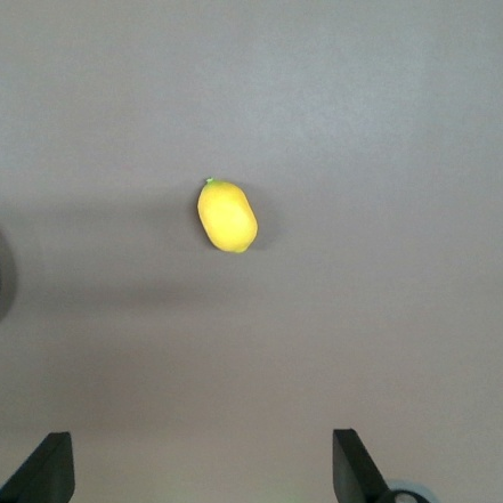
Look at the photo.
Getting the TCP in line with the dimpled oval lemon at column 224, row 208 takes 0.004m to the right and 0.096m up.
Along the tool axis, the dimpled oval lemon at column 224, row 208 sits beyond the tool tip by 0.335m.
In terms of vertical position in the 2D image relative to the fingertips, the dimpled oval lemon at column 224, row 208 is further up.
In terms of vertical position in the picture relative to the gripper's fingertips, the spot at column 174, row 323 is further up.
